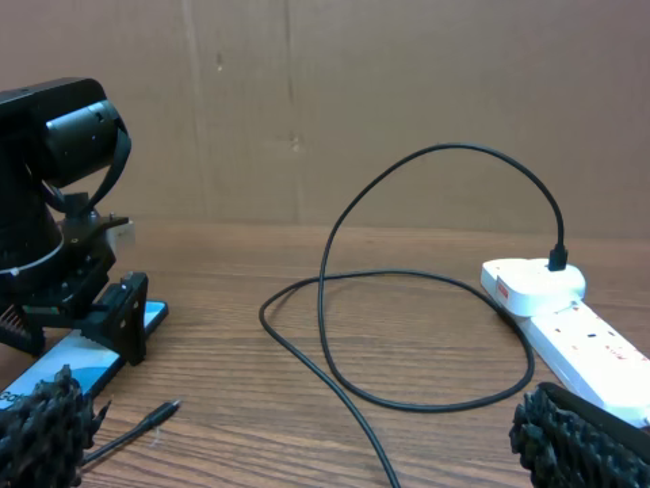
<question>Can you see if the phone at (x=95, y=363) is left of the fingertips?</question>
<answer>yes</answer>
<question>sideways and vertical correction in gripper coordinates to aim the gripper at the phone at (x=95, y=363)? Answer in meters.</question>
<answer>The alignment correction needed for the phone at (x=95, y=363) in the gripper frame is 0.191m to the left and 0.180m down.</answer>
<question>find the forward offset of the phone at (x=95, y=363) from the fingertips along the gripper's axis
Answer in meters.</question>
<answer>Moving straight along its axis, the tool tip reaches the level of the phone at (x=95, y=363) after 0.225m.</answer>
